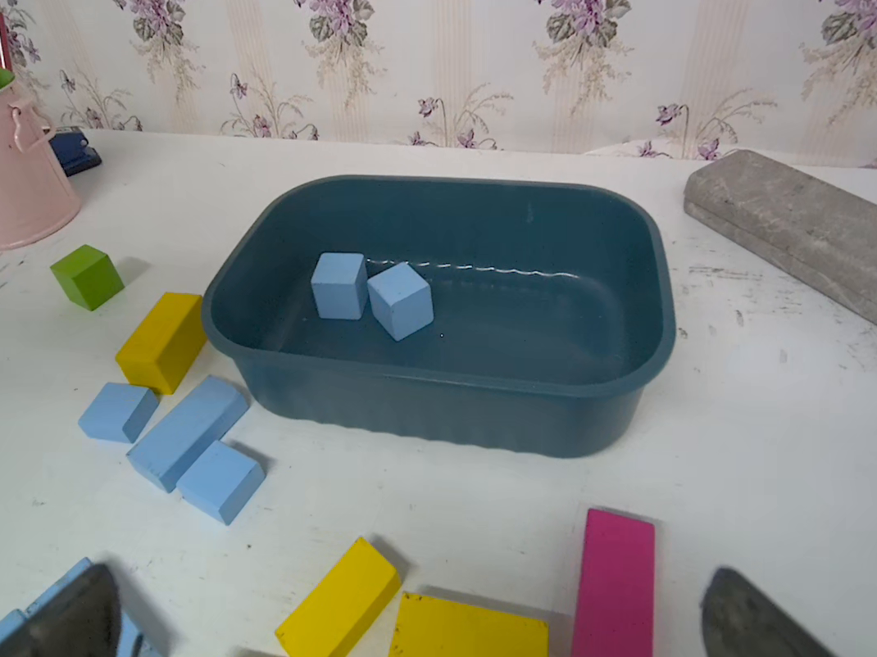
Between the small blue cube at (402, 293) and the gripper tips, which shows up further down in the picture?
The gripper tips
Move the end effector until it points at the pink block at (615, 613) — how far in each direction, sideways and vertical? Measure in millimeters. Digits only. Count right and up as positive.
[79, -122]
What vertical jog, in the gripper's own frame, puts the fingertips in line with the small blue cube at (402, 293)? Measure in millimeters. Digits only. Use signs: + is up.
-74
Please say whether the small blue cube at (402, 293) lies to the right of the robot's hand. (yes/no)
No
